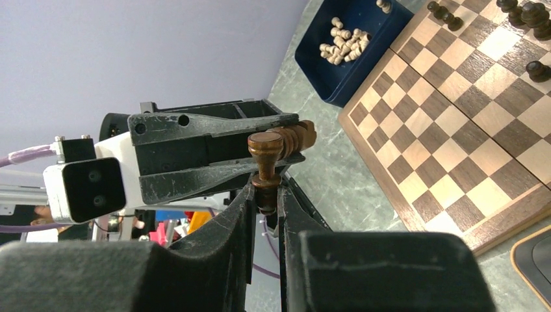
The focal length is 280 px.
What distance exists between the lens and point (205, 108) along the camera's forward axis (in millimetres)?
216

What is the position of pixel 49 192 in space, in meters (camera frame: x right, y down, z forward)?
(-0.156, 0.026, 0.188)

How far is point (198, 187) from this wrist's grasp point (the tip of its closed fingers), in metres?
0.068

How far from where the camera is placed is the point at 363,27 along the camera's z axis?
51.8 centimetres

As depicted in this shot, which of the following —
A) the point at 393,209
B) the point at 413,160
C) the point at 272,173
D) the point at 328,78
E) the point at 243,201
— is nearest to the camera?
the point at 243,201

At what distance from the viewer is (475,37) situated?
0.327 m

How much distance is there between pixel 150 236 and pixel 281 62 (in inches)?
39.42

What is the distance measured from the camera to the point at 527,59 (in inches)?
11.12

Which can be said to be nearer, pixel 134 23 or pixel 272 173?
pixel 272 173

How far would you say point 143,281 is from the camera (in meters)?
0.032

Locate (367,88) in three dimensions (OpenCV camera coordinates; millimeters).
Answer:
(141, -108, 456)

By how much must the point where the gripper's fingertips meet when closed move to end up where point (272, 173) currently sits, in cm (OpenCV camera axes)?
(0.2, -0.9, -0.8)

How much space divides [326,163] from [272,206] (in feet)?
1.365

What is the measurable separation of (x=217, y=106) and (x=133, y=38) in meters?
0.531

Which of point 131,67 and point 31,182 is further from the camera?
point 31,182

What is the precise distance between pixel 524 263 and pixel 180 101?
71.3 centimetres

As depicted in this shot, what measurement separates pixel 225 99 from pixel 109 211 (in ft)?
1.971

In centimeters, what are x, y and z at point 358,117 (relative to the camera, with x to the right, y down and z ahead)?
(12.8, -6.2, 46.5)

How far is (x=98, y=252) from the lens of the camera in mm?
33

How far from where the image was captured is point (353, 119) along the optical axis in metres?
0.474

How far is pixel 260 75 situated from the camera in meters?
0.773

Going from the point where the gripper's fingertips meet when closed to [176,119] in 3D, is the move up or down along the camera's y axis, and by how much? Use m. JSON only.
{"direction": "up", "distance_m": 0.043}

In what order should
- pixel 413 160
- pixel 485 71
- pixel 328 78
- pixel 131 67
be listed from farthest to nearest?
pixel 131 67 > pixel 328 78 > pixel 413 160 > pixel 485 71

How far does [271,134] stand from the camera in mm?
138

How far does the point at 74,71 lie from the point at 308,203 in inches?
22.82

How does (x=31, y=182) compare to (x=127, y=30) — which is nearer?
(x=127, y=30)

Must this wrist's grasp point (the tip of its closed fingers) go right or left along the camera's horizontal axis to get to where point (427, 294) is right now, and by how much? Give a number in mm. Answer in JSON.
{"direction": "right", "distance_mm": 21}
